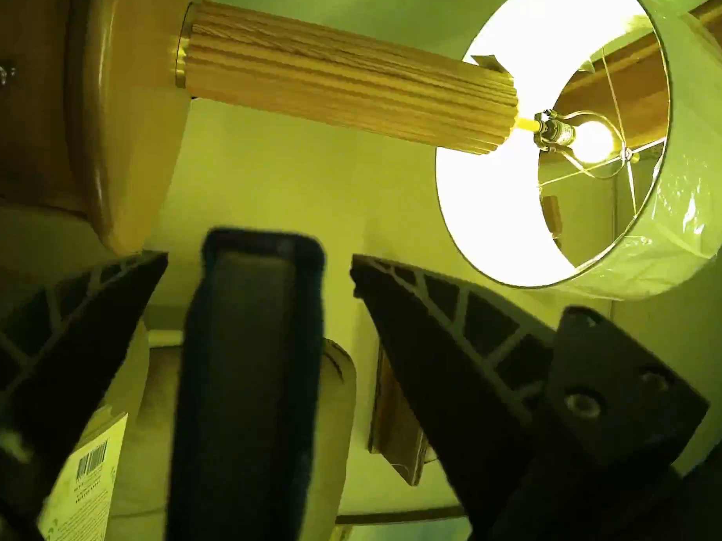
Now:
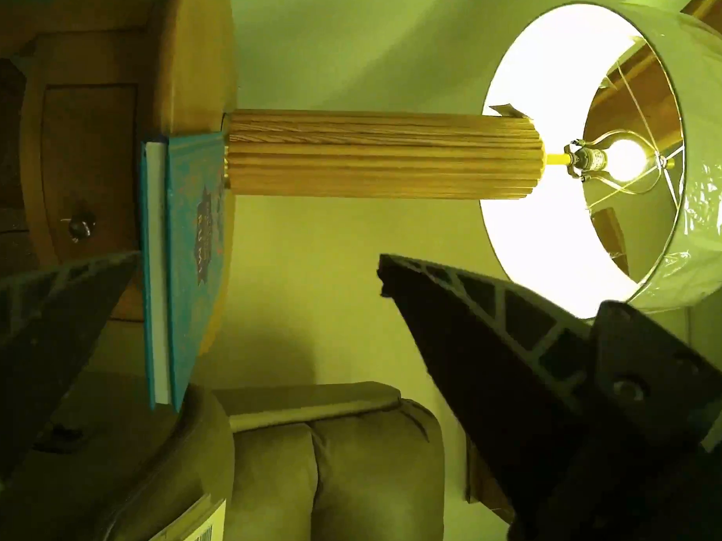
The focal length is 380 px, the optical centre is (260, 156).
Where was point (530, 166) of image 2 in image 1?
[501, 121]
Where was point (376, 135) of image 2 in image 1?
[354, 56]
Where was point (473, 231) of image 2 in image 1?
[418, 191]
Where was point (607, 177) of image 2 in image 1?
[570, 154]
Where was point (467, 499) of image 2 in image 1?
[369, 449]
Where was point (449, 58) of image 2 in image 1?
[436, 9]
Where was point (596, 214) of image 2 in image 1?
[542, 197]
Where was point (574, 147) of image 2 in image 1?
[545, 116]
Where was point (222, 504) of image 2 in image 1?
[123, 417]
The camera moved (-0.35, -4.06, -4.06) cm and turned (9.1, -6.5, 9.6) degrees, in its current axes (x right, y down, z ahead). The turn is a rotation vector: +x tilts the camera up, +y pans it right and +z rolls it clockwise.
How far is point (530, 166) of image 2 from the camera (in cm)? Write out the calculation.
In image 1: (501, 121)
Lens distortion: too large to triangulate
Estimated depth ≈ 46.3 cm
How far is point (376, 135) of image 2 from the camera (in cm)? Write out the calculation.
In image 1: (354, 56)
Lens distortion: small
Without the rotation = (354, 56) rotated by (-9.1, 6.5, -9.6) degrees = (384, 98)
Disparity in y = 98 − 135 = -37 px
Pixels from centre = 98 − 156 = -58 px
Depth = (focal length × move down − pixels from centre × move ahead) ÷ disparity = (380 × (-4.06) − (-58) × (-4.06)) ÷ (-37) = (-1542.8 − 235.48) ÷ (-37) = -1778.28 ÷ (-37) = 48.1 cm
